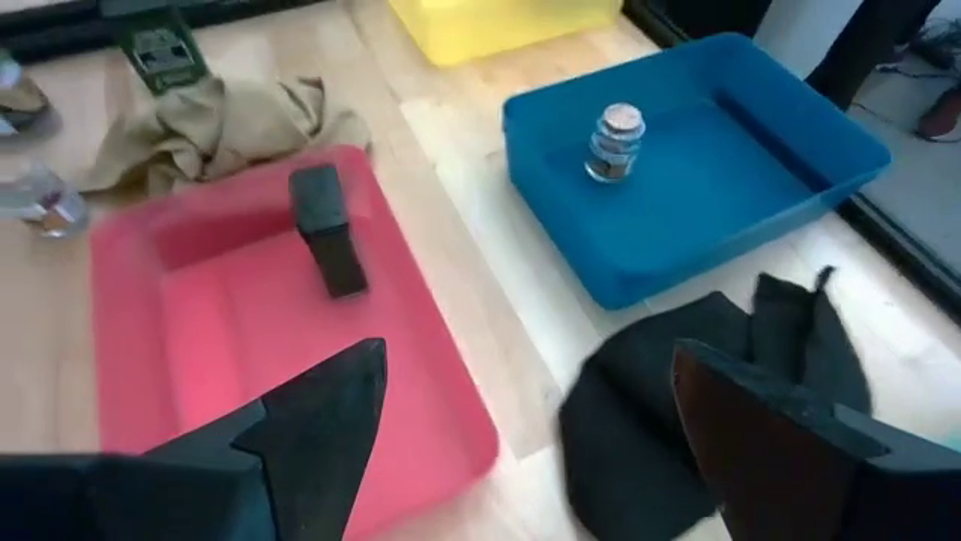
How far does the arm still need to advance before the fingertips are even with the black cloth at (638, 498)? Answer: 4.4 inches
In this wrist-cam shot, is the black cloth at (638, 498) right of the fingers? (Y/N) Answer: Y
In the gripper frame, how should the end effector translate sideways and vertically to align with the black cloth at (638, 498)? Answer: 3.0 inches right, 6.1 inches down
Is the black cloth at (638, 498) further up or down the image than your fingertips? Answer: down
